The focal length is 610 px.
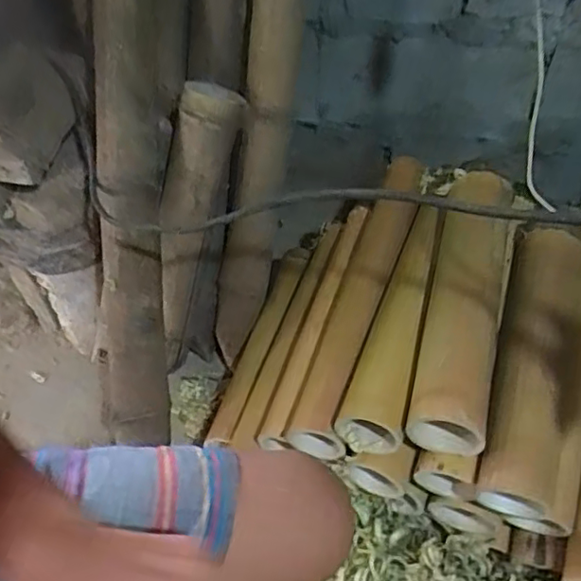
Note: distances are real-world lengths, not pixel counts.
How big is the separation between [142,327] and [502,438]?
0.422m

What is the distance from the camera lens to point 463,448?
0.595 metres

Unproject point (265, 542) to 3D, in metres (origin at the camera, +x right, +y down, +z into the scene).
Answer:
(-0.017, 0.173, 0.416)

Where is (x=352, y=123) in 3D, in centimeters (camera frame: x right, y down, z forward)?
(10.9, -29.3, 107.5)

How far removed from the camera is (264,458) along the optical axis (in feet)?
1.564

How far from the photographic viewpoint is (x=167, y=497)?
0.437 metres

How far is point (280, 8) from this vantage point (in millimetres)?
604

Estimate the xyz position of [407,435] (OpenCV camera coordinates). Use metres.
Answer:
(0.117, 0.145, 0.607)

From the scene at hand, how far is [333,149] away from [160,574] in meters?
0.929

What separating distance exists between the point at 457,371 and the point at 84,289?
1.813 ft

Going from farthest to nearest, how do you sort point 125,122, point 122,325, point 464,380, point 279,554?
point 122,325, point 125,122, point 464,380, point 279,554

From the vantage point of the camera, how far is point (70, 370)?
0.964 m

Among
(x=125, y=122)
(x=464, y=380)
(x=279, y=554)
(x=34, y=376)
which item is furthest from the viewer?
(x=34, y=376)

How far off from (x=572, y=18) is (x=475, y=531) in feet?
2.734

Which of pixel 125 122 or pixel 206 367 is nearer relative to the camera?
pixel 125 122

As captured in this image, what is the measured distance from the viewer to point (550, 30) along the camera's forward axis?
3.306 ft

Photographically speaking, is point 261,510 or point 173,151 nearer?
point 261,510

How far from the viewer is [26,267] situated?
815 millimetres

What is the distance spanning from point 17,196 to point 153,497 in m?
0.491

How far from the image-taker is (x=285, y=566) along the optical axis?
1.369ft

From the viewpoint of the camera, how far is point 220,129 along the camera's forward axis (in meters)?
0.699

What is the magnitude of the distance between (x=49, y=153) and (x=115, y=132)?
12.5cm

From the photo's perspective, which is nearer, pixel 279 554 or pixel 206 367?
pixel 279 554
